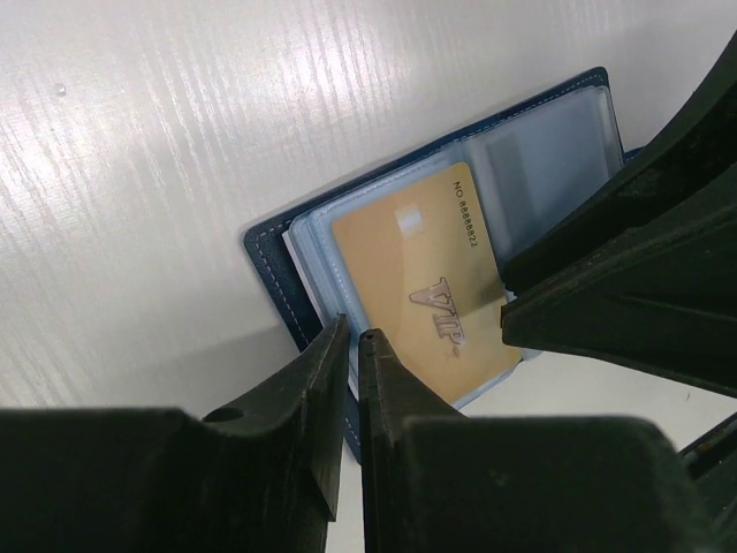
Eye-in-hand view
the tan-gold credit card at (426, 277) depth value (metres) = 0.161
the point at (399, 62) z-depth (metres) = 0.152
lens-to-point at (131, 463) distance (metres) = 0.032
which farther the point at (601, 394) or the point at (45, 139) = point at (601, 394)
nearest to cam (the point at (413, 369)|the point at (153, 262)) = point at (153, 262)
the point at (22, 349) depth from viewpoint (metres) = 0.127
